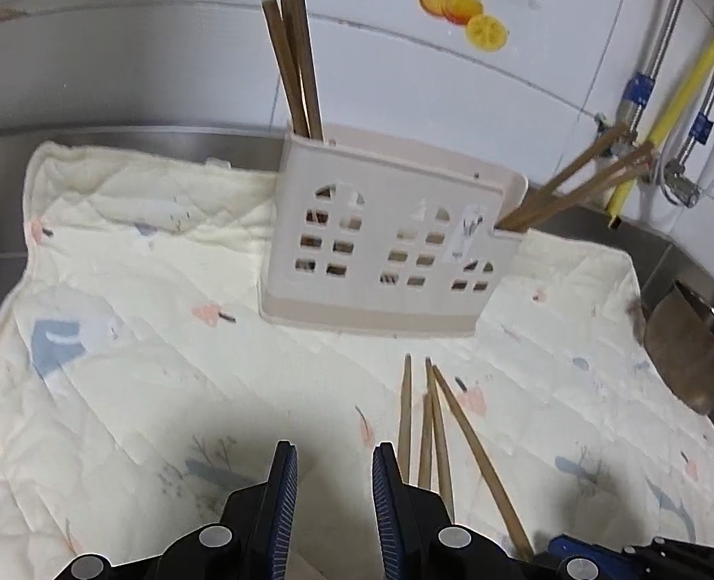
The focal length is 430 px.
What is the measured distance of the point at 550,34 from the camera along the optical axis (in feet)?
1.149

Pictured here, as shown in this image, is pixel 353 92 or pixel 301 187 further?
pixel 353 92

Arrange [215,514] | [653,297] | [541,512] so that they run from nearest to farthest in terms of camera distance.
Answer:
[215,514] < [541,512] < [653,297]

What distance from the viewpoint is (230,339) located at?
28.8 cm

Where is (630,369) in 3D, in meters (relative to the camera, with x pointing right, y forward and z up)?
(0.319, 0.412, -0.080)

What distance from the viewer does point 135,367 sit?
0.798 feet

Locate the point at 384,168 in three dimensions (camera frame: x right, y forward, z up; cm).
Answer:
(1.7, 25.2, 7.4)

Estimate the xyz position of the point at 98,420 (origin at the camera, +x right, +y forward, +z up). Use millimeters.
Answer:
(-149, 205, -71)

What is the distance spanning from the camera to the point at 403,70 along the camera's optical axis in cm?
35.3

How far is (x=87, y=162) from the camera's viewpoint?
275mm

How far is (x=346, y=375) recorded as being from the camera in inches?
11.55

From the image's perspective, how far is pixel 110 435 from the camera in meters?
0.200

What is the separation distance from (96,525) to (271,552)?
155mm

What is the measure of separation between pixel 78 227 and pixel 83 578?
325 millimetres

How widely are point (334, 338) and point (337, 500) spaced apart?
134 millimetres

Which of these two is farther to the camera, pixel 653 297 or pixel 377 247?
pixel 653 297

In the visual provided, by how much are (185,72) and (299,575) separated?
369 mm

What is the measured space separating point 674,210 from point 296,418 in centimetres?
68.2

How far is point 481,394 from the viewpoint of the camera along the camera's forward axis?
1.029ft

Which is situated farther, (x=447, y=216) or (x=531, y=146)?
(x=531, y=146)

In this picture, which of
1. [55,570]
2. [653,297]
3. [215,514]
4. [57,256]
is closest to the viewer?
[55,570]

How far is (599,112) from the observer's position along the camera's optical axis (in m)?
0.420

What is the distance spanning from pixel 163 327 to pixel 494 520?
0.841 ft
